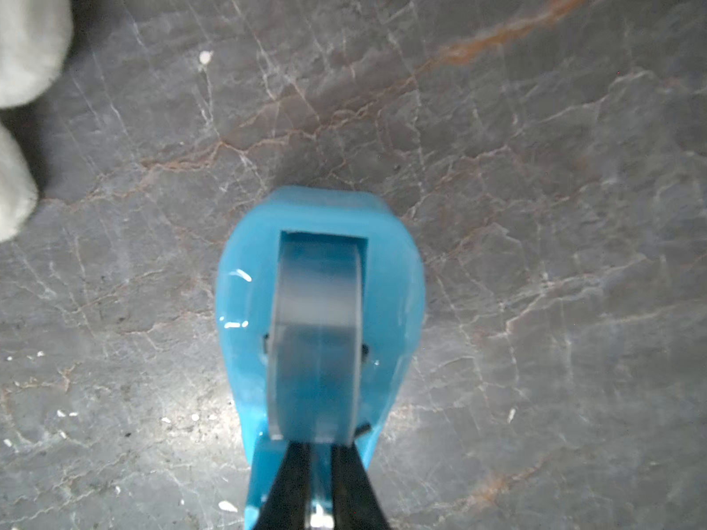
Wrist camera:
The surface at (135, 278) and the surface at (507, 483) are 18.2 centimeters apart.
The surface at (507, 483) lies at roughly 14.2 centimeters from the camera.
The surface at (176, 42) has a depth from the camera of 9.6 centimeters.
